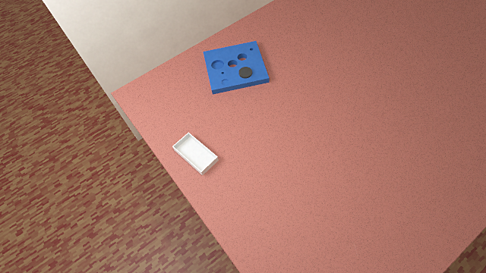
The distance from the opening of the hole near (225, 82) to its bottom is 0.4 cm.
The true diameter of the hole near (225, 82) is 2.7 cm.
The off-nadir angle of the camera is 31 degrees.
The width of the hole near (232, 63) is 3.5 cm.
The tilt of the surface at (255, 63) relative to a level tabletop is 0 degrees.
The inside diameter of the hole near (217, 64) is 4.6 cm.
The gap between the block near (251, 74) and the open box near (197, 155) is 17.6 cm.
